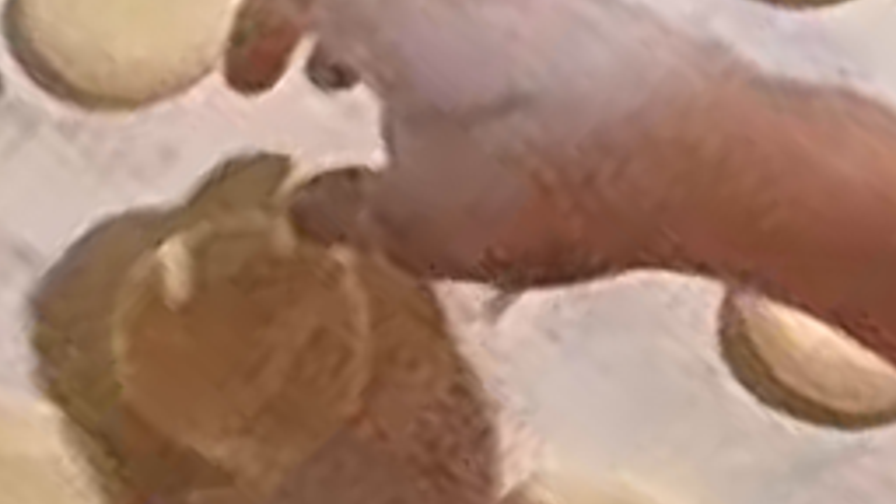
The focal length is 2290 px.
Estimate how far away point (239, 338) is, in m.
0.576
